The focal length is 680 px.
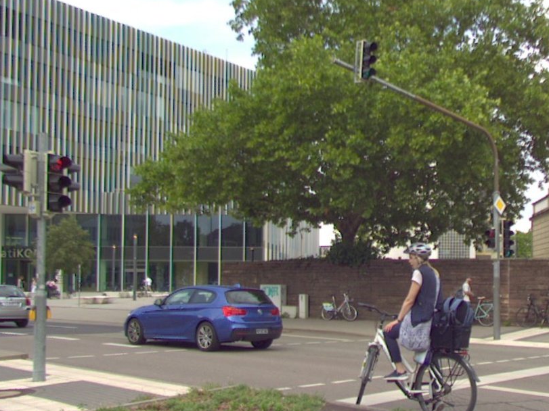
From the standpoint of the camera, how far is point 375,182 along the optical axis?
23487 millimetres

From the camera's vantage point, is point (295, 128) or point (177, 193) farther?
point (177, 193)

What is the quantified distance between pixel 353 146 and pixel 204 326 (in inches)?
322

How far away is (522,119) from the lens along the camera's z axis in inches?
937

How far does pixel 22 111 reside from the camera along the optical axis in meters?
67.0

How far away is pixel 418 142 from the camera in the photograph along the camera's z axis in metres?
19.6

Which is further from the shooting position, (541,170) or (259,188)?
(541,170)

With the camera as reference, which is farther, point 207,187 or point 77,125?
point 77,125

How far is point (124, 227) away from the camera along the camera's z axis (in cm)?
7161

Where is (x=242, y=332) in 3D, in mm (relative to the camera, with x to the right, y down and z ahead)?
(-624, 2506, 13639)

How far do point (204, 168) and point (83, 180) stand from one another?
1979 inches

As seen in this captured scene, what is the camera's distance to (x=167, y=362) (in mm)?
12247

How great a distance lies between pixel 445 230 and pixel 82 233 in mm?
32671

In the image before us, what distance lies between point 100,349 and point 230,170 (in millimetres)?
11097

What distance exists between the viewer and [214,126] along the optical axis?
2682 cm

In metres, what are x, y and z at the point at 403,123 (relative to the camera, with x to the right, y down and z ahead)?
(4.06, -2.49, 20.97)

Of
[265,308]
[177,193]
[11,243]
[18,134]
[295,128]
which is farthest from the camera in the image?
[11,243]

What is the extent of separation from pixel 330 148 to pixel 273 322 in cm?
840

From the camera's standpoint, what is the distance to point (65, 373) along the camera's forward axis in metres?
10.5

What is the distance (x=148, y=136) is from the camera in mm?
76911

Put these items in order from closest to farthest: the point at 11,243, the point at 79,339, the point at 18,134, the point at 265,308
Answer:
the point at 265,308 < the point at 79,339 < the point at 18,134 < the point at 11,243

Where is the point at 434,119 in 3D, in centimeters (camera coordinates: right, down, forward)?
(465, -242, 1944)

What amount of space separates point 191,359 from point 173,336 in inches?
93.2
